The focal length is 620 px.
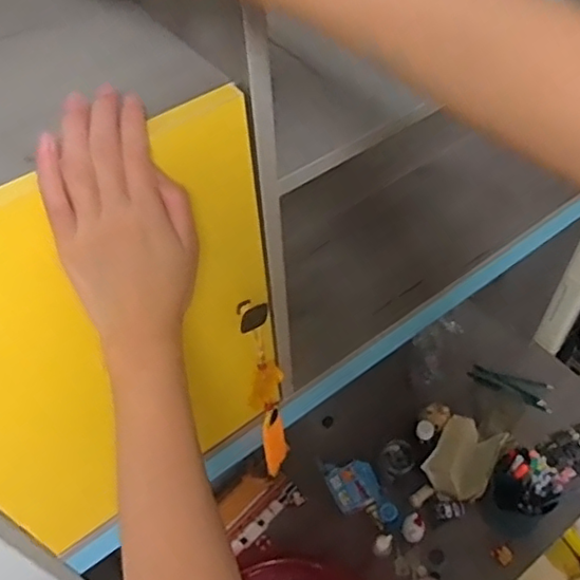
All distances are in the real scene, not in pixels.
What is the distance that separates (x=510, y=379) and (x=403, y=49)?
3.746 feet

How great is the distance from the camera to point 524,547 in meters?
1.121

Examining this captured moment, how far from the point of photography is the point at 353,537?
112.5 cm

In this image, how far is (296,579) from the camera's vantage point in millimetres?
1046

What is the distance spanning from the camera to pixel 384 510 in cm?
106.1

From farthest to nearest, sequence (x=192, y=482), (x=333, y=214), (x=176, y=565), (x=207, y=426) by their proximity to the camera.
(x=333, y=214) → (x=207, y=426) → (x=192, y=482) → (x=176, y=565)

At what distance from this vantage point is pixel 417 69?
27.1 centimetres

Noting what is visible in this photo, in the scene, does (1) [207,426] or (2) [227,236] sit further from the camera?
(1) [207,426]

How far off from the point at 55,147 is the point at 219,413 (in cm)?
37.2

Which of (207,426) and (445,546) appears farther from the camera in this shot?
(445,546)

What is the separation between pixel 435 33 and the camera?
0.261 meters

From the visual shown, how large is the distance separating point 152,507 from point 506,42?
0.912 feet

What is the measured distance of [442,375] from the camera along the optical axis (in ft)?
4.161

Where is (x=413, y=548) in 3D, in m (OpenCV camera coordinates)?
(0.226, 0.475, 1.099)

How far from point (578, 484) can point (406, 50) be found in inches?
44.11

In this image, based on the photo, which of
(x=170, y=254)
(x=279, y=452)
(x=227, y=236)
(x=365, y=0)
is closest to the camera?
(x=365, y=0)

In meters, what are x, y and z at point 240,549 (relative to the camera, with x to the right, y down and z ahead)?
(-0.089, 0.467, 1.091)

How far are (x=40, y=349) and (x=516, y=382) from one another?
3.477 feet

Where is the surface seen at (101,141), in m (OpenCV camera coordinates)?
(-0.107, -0.084, 0.364)

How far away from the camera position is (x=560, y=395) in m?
1.268

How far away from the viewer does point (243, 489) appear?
45.37 inches

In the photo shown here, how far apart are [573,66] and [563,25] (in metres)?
0.016

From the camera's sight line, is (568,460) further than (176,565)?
Yes
